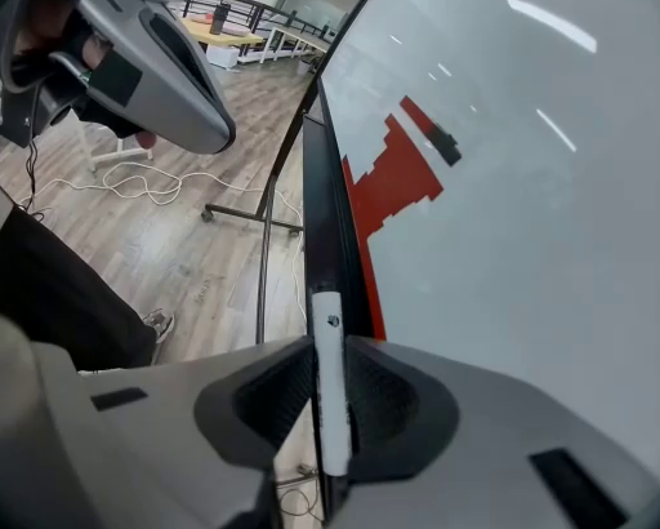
Identify the one closer to the camera: the spot at pixel (382,116) or the marker at (328,382). Use a full sentence.
Looking at the spot at pixel (382,116) and the marker at (328,382), the camera sits closer to the marker at (328,382).
Which is farther out, the spot at pixel (187,160) or the spot at pixel (473,329)? Use a full sentence.
Checking the spot at pixel (187,160) against the spot at pixel (473,329), the farther from the camera turns out to be the spot at pixel (187,160).
Is the spot at pixel (409,337) nearer the camera than the spot at pixel (289,78), or is it the reverse? Use a full sentence.
Of the spot at pixel (409,337) and the spot at pixel (289,78), nearest the camera position is the spot at pixel (409,337).
Which would the camera see as farther away: the spot at pixel (325,163) or the spot at pixel (392,114)? Use a full sentence.
For the spot at pixel (325,163) versus the spot at pixel (392,114), the deeper object is the spot at pixel (325,163).
I want to know how far the marker at (328,382) is from the spot at pixel (473,329). Use a full sentence.
The segment joining the marker at (328,382) and the spot at pixel (473,329) has a length of 0.084 m.
